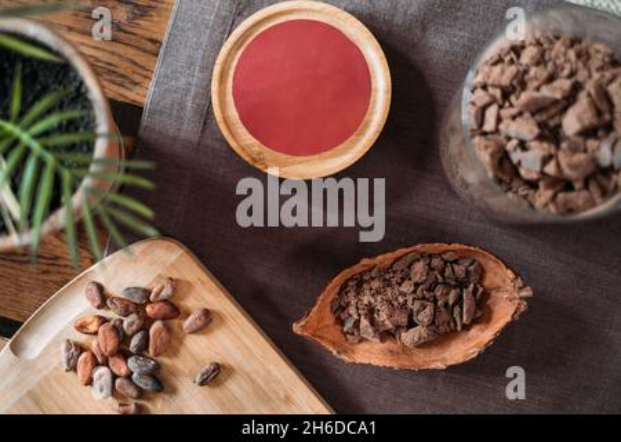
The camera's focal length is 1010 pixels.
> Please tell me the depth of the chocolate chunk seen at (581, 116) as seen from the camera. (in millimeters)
Approximately 597 millimeters.
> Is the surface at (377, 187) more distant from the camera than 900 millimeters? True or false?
False.
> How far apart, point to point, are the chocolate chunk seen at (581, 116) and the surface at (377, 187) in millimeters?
Approximately 167 millimeters.
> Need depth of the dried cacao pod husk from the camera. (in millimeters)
Approximately 698 millimeters.
